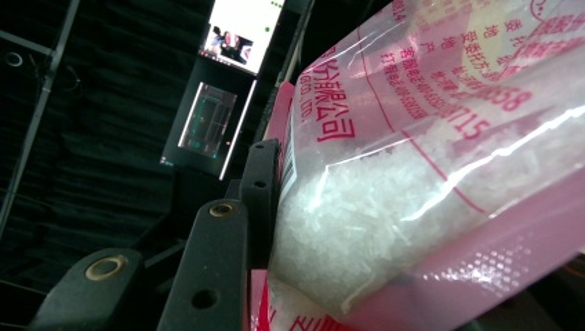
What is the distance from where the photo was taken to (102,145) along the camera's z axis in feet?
6.140

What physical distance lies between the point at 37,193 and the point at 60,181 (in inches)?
6.92

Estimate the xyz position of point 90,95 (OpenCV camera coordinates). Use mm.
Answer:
(-1233, -428, 1814)

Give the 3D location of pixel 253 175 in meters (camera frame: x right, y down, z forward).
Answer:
(-0.012, 0.003, 0.091)

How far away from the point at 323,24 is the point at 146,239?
129.9 centimetres

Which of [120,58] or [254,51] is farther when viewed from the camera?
[120,58]

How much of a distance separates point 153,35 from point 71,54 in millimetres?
511

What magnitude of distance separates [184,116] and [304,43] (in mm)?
836

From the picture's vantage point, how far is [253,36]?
4.941 feet

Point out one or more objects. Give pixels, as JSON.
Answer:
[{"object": "bag", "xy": [414, 171]}]

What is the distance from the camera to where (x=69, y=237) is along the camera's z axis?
77.46 inches

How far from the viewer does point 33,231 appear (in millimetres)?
1951

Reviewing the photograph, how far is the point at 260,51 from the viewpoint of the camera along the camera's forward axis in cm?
152.1

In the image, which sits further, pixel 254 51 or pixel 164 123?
pixel 164 123

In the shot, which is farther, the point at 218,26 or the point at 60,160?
the point at 60,160

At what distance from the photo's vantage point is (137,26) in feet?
5.722

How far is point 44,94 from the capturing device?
1787mm

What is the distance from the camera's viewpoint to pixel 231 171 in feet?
5.372
